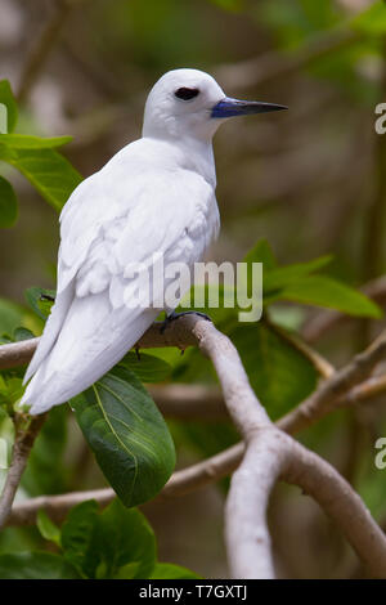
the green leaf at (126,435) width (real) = 40 mm
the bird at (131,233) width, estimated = 77 mm
